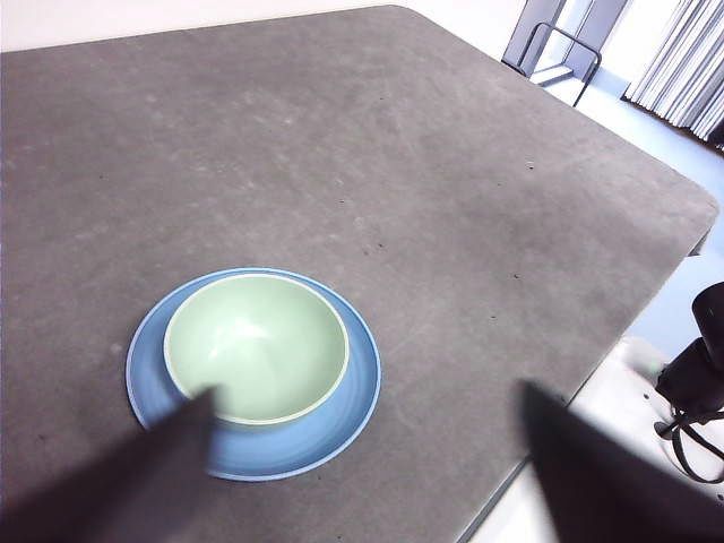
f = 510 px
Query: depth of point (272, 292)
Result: roughly 45.2 centimetres
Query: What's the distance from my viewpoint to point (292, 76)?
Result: roughly 80.2 centimetres
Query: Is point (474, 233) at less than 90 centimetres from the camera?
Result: yep
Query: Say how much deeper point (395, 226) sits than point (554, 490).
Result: roughly 52.8 centimetres
